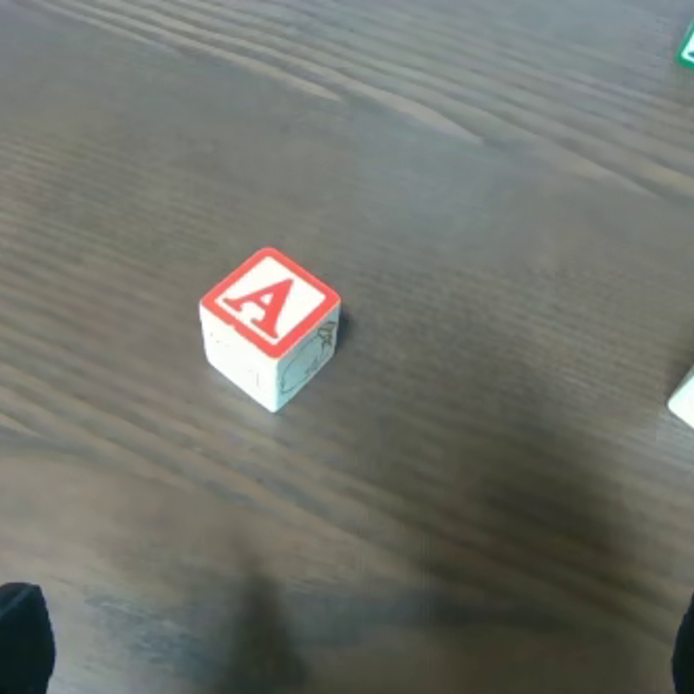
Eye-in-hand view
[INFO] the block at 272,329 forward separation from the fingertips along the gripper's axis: 107 mm
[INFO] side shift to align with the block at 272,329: left 23 mm
